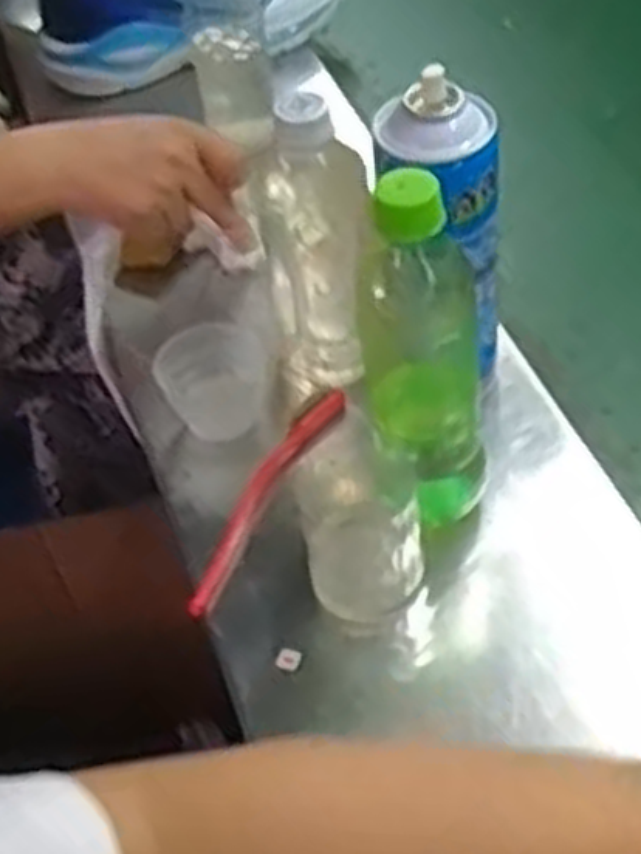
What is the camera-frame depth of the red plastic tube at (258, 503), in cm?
70.6
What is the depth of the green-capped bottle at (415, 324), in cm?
62.0
